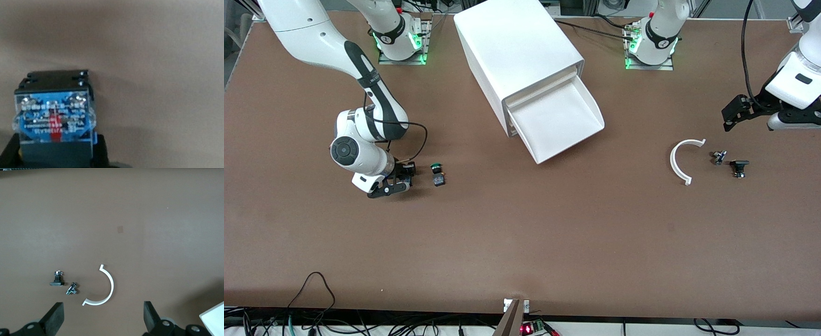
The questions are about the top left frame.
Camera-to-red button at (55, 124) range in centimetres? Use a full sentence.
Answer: In camera coordinates, the red button at (55, 124) has a depth of 12.6 cm.
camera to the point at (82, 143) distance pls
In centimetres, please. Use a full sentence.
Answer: Along the camera's viewing axis, the point at (82, 143) is 12.9 cm out.
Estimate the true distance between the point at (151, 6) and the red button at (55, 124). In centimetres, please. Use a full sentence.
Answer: From the point at (151, 6) to the red button at (55, 124) it is 7.4 cm.
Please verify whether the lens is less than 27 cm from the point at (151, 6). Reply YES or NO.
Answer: YES
